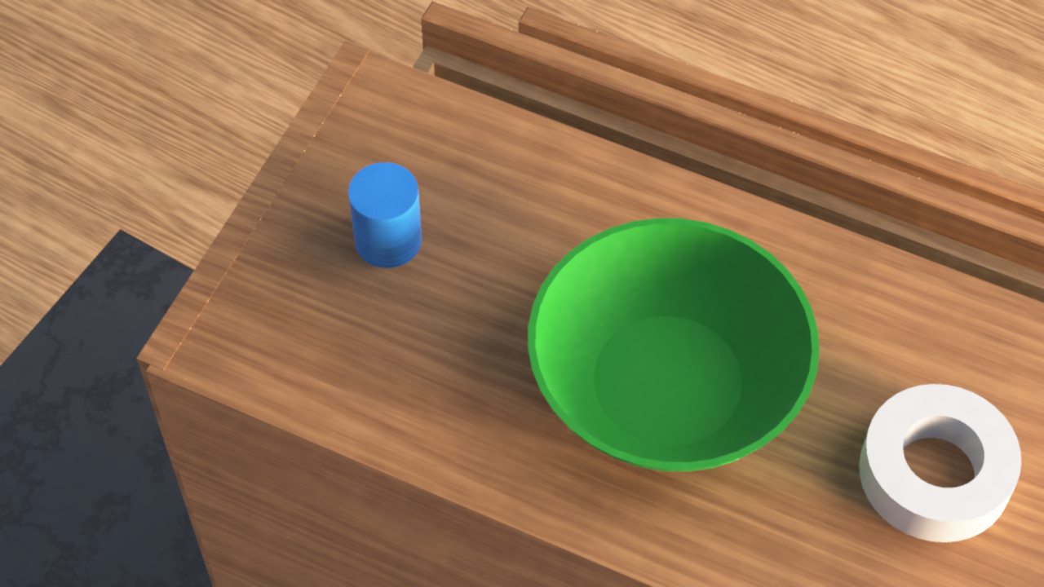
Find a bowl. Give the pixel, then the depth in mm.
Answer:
(673, 344), 807 mm

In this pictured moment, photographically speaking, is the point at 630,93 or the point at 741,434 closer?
the point at 741,434

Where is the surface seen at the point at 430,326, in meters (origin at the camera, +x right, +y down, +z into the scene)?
(-0.039, 0.014, 0.815)

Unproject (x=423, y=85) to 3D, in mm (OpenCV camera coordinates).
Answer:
(-45, -95, 883)

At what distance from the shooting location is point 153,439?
1491 mm

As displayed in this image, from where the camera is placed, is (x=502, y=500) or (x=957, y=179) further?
(x=957, y=179)

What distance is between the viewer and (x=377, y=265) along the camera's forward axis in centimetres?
83.0

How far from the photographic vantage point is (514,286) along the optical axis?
0.826m

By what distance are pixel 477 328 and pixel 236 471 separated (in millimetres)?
129

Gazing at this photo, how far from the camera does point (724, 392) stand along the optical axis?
79.5 cm

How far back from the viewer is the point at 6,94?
8.779ft

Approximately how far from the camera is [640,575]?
756 millimetres

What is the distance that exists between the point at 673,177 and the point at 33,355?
81.8 cm

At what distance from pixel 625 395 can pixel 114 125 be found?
196.9 cm

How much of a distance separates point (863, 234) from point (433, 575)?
0.824ft

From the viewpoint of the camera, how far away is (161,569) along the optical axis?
1.435 m

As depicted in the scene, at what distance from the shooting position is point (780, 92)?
2682 mm

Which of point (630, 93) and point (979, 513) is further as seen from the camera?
point (630, 93)
